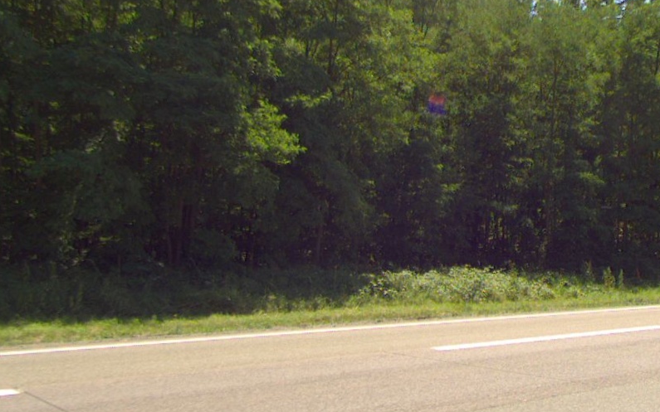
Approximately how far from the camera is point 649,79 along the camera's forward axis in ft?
111

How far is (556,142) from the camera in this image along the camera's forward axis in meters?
33.3

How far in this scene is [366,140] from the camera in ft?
92.4

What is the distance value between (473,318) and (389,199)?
41.6 ft

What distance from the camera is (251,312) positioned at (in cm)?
1893

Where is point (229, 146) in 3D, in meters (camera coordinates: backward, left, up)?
(-21.79, 2.53, 1.47)

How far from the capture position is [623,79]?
3282cm

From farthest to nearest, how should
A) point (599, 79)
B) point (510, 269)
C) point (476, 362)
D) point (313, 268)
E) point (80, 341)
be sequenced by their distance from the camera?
point (599, 79), point (510, 269), point (313, 268), point (80, 341), point (476, 362)

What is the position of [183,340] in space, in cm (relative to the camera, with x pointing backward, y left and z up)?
(-1320, 227, -205)

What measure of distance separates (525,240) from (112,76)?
1978 cm

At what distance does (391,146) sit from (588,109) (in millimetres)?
10207

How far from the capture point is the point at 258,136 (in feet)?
67.5

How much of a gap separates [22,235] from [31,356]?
10897mm

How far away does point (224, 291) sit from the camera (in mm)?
19388

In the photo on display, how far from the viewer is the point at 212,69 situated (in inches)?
838

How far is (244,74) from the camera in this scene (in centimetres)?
2254

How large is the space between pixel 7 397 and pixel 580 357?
688 cm

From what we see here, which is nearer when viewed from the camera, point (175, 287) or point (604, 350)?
point (604, 350)

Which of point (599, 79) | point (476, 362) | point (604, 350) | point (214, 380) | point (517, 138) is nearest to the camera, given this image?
point (214, 380)

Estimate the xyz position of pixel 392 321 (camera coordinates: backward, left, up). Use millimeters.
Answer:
(-16133, -1239, -2199)

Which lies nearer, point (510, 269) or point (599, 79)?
point (510, 269)

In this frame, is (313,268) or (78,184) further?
(313,268)

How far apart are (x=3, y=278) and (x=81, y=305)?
89.1 inches
